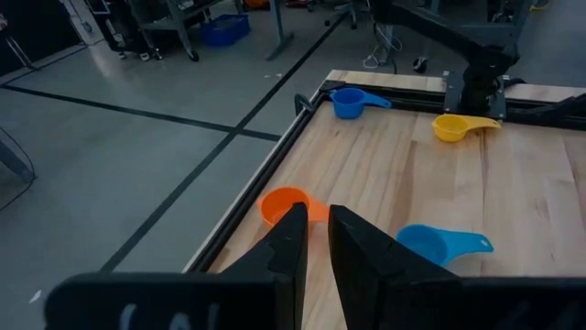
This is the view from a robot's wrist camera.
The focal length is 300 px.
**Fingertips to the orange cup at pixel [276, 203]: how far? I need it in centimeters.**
40.7

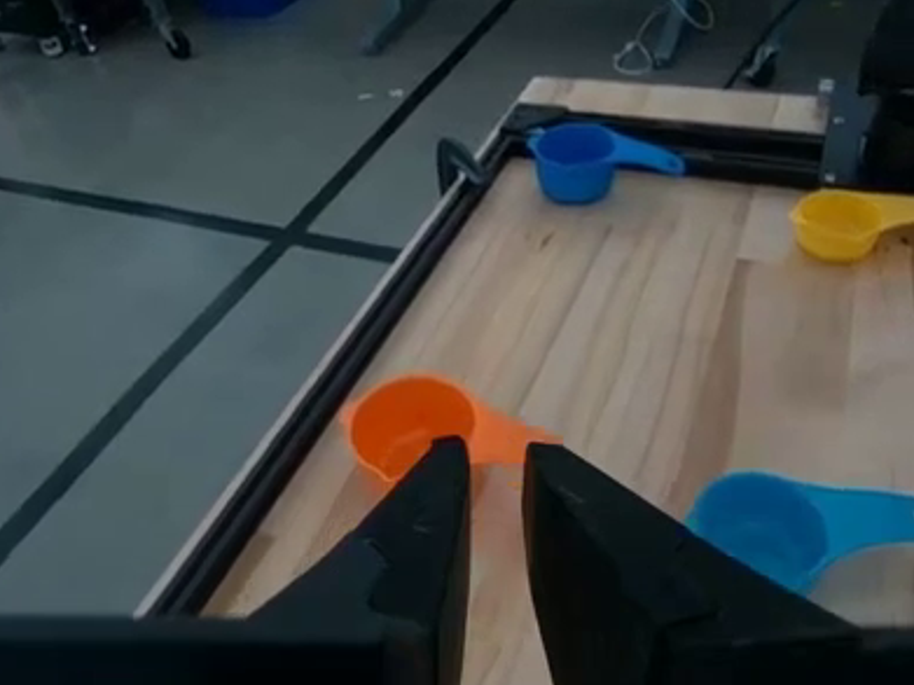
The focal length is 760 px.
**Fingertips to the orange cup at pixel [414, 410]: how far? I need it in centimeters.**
40.7

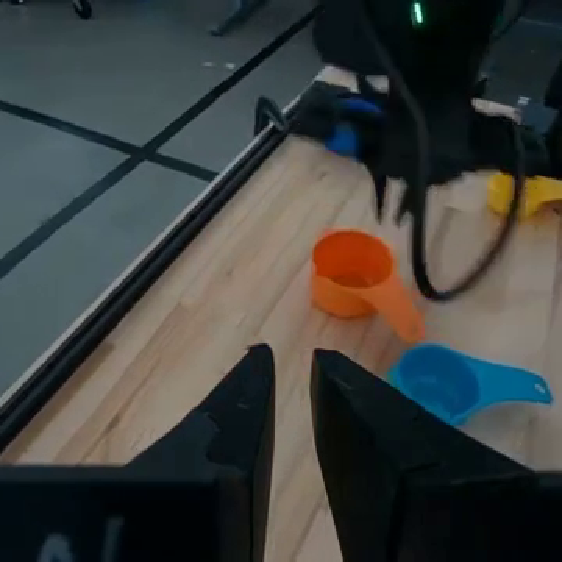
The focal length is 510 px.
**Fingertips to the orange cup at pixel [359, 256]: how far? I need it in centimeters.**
43.4

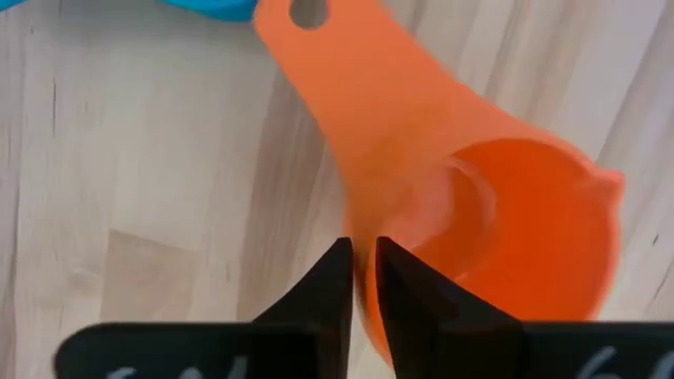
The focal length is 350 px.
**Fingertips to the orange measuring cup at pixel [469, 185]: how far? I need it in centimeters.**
6.1

